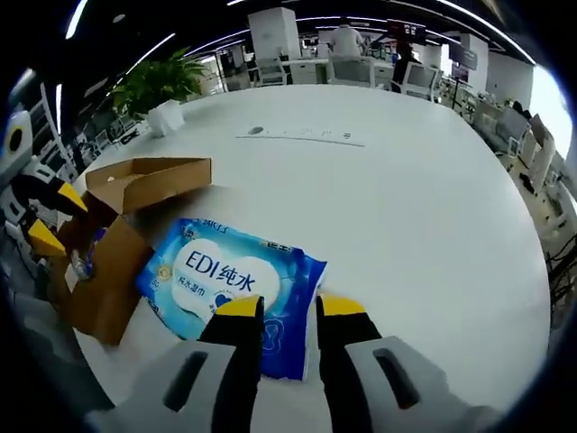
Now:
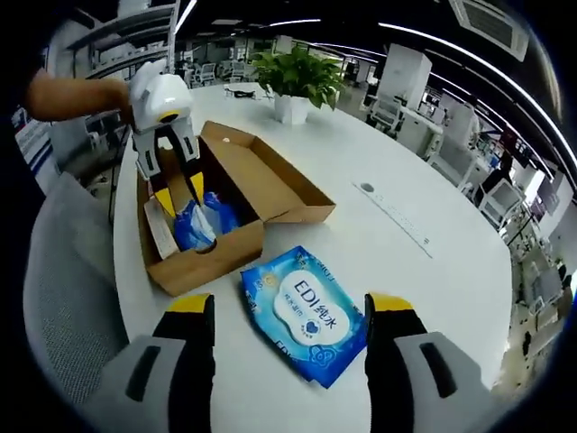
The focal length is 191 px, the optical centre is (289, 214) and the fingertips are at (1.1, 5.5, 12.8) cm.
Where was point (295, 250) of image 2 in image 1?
[178, 225]
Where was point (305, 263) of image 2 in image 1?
[193, 233]
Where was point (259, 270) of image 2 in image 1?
[148, 268]
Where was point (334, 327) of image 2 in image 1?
[254, 286]
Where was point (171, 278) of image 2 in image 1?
[91, 324]
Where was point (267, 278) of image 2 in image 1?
[160, 271]
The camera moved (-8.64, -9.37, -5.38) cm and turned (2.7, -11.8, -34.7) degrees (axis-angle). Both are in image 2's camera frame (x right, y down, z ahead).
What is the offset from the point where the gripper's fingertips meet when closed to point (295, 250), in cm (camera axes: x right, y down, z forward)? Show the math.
In image 1: (178, 225)
Lens distortion: too large to triangulate
Depth: about 27.1 cm
Right of the camera = (x - centre x) * depth / focal length = (295 - 289) * 27.1 / 191 = 0.9 cm
Down from the camera = (y - centre y) * depth / focal length = (250 - 214) * 27.1 / 191 = 5.1 cm
Offset = (right, down, depth) - fingertips = (0.9, 5.1, 27.1) - (1.1, 5.5, 12.8) = (-0.2, -0.4, 14.3) cm
Between the fingers? no
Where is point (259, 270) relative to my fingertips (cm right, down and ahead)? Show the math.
In image 1: (148, 268)
Lens distortion: too large to triangulate
Depth: about 24.1 cm
Right of the camera: about -4.0 cm
Down from the camera: about 7.4 cm
Offset = (right, down, depth) - fingertips = (-4.0, 7.4, 24.1) - (1.1, 5.5, 12.8) = (-5.1, 1.9, 11.3) cm
Between the fingers? no
